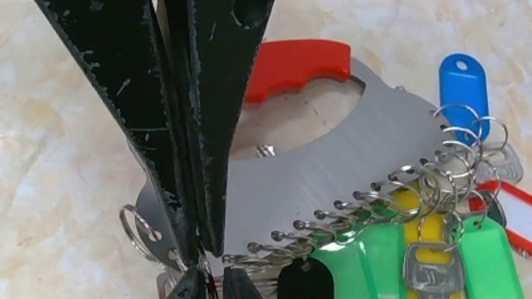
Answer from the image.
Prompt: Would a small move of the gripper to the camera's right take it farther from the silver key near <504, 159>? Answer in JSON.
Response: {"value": "no"}

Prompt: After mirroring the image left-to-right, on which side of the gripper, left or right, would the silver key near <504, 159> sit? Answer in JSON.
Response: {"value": "left"}

